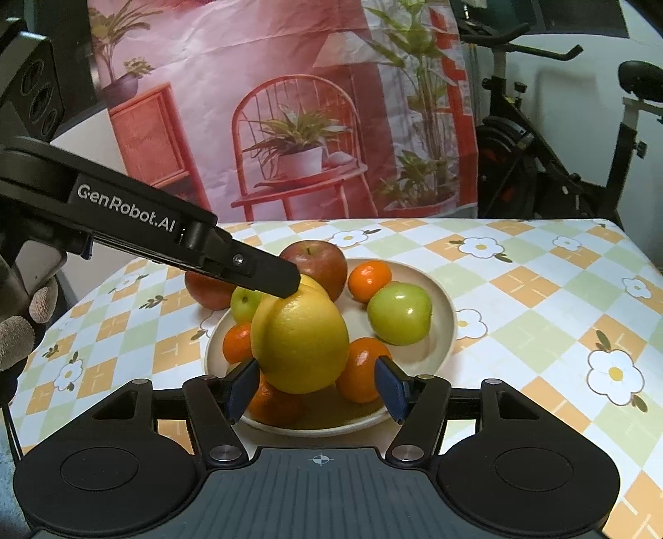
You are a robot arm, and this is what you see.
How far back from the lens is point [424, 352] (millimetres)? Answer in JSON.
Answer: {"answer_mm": 211}
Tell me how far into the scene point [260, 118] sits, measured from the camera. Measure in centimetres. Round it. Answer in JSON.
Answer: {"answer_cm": 81}
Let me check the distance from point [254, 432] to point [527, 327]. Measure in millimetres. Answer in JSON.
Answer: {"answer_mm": 223}
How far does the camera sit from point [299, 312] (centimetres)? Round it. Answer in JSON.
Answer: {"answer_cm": 13}
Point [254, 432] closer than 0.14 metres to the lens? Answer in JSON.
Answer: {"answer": false}
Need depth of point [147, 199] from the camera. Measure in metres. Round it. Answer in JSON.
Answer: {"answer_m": 0.08}
